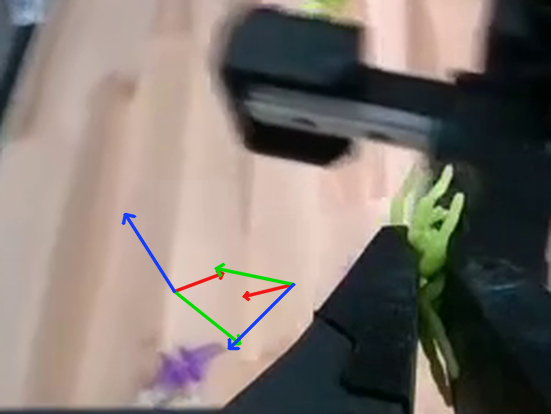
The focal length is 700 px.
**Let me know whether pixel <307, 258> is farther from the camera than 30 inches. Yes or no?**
no

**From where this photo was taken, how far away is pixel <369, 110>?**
about 6.7 inches

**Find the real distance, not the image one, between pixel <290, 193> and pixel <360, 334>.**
about 14.4 inches

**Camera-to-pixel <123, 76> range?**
about 21.1 inches

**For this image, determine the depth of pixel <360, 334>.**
about 2.8 inches

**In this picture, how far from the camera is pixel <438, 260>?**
about 3.8 inches

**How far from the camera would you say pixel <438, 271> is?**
about 3.8 inches

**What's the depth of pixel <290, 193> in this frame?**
about 17.2 inches

